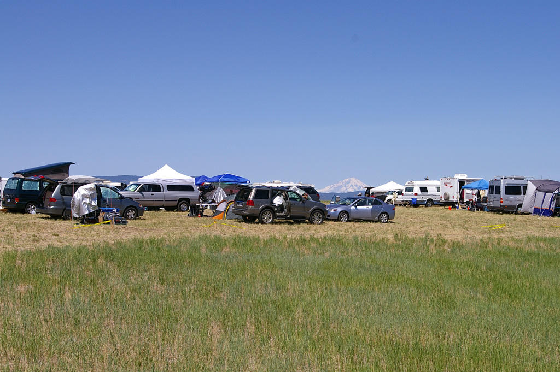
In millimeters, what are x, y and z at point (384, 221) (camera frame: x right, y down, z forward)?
(5220, 1781, 26344)

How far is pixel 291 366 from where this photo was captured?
17.7ft

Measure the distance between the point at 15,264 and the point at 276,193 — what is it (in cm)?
1405

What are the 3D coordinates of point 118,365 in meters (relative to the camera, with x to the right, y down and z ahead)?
(-1.64, 1.82, 5.32)

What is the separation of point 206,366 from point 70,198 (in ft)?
62.8

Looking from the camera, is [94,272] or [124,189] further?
[124,189]

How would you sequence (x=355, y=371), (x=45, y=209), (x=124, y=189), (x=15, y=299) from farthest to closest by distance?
(x=124, y=189), (x=45, y=209), (x=15, y=299), (x=355, y=371)

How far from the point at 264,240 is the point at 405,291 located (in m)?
7.70

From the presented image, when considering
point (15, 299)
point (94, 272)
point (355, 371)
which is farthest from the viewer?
point (94, 272)

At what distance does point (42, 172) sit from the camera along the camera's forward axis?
35.7 m

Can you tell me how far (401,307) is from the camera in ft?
25.6

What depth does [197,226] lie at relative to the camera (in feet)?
70.8

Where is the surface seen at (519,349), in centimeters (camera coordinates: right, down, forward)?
(267, 182, 586)

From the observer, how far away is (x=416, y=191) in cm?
4456

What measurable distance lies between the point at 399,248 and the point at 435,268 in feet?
11.6

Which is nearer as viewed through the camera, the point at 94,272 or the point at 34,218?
the point at 94,272

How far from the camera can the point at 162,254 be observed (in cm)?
1256

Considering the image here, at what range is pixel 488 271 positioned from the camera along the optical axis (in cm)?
1108

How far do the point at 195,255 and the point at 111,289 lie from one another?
13.1 feet

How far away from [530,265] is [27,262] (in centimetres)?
1101

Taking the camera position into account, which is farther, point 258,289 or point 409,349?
point 258,289

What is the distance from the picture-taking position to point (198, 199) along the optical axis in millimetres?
30391

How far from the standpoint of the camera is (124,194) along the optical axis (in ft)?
92.4
